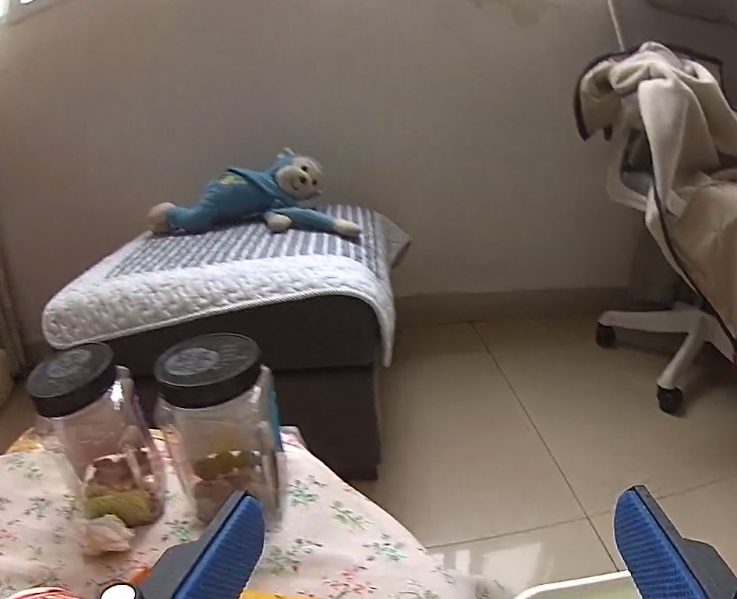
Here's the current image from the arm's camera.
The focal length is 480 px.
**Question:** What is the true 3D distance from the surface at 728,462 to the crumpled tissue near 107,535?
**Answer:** 104.8 cm

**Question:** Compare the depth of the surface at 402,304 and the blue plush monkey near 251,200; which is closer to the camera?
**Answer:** the blue plush monkey near 251,200

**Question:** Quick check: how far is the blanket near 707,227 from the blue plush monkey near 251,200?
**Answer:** 87.0 cm

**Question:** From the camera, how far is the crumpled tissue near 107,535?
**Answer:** 35.6 cm

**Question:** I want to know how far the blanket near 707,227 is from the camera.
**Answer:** 70.7 cm

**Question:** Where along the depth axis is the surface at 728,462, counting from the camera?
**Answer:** 73.2 cm

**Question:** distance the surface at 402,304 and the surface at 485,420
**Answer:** 48.1 cm

